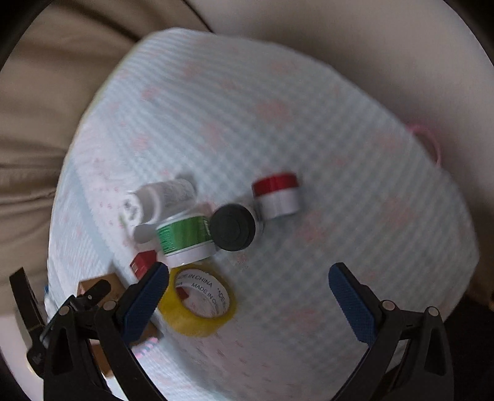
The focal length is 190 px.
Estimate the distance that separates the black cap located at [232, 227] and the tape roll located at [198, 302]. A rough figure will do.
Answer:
12 centimetres
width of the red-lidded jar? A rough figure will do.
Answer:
5 centimetres
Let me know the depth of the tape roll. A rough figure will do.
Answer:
23 centimetres
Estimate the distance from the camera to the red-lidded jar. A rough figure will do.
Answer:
18 centimetres
